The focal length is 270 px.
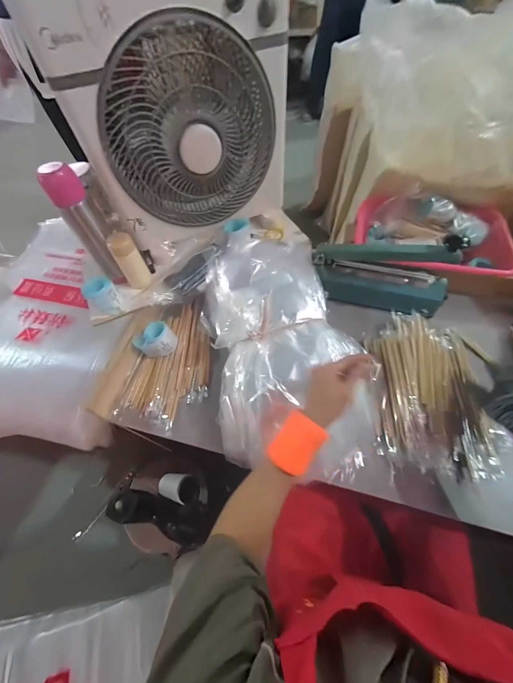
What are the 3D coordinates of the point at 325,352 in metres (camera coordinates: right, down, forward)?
(0.127, 0.019, 0.492)

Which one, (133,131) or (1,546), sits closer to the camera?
(133,131)

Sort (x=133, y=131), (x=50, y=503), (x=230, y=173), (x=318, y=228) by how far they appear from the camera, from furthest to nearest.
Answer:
(x=318, y=228) > (x=50, y=503) > (x=230, y=173) > (x=133, y=131)

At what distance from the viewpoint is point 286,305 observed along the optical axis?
1.782 ft

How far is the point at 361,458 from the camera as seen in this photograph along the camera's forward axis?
0.48m

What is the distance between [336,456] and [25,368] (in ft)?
2.52

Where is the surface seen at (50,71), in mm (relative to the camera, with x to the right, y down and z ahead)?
(-294, -386, 372)

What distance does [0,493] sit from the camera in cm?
108.8

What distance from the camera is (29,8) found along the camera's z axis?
1.067 feet

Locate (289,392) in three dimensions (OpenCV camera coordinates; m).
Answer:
(0.058, 0.088, 0.462)

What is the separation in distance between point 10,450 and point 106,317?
1.01 metres

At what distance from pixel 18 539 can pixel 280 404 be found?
101.9cm

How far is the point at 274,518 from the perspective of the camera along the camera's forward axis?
0.38 metres

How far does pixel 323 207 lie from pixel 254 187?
3.525 ft

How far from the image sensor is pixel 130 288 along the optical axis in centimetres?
62.7

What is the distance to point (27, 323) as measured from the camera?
0.73m

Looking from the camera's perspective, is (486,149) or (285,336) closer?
(285,336)

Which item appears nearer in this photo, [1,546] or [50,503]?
[50,503]

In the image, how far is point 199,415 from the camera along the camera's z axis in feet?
1.75

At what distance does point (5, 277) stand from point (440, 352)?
3.964 ft

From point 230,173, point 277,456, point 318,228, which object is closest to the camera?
point 277,456

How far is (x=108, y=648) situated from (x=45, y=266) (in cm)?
113.1

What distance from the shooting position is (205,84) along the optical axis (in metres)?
0.45
